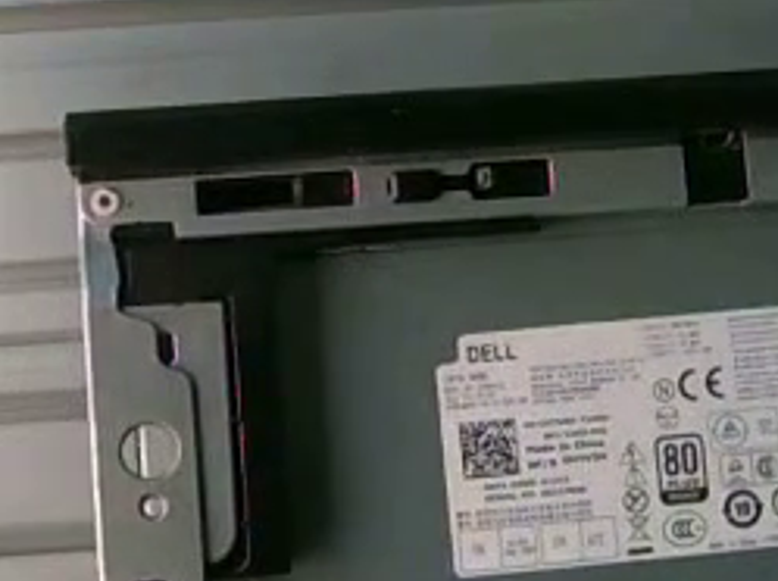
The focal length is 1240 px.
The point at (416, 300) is 157 mm above the tabletop.
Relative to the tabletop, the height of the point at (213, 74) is 0 mm.
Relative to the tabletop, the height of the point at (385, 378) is 157 mm.
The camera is 374 mm above the tabletop.
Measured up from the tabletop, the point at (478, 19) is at 0 mm.
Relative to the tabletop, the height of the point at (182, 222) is 166 mm.
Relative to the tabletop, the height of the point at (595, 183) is 167 mm.
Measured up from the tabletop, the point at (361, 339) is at 157 mm.
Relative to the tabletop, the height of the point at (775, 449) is 156 mm.
